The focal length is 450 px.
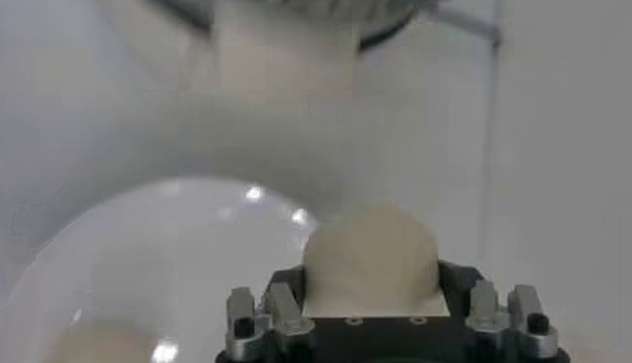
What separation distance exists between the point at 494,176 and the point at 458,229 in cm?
8.7

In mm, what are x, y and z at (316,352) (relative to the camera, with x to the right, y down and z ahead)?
(0, 57, 150)

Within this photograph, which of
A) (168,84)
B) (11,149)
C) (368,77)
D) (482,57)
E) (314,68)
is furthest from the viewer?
(482,57)

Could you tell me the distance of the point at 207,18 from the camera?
0.281m

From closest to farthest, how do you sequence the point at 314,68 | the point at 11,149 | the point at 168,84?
the point at 314,68, the point at 11,149, the point at 168,84

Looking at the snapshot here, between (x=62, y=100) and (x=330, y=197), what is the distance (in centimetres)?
25.6

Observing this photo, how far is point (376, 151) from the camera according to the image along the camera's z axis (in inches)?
19.68

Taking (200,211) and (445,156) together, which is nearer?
(200,211)

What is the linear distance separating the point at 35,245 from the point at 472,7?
21.01 inches

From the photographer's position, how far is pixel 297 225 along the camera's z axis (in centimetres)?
43.9

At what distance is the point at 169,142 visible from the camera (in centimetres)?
41.8

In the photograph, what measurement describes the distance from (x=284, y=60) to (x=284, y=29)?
0.68 inches

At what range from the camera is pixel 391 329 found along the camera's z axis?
0.158m

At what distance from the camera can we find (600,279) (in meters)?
0.607

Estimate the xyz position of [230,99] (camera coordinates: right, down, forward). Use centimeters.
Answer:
(-8.1, -7.9, 44.0)

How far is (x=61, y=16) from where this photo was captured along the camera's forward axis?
0.389 m

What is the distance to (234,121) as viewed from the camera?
0.441 meters

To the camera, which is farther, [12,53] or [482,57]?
[482,57]

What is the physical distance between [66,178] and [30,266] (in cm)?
7.3

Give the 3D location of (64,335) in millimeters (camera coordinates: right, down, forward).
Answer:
(-199, 122, 377)

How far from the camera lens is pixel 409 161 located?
1.693ft

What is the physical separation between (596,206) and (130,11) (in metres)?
0.624

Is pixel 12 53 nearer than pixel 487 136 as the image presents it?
Yes
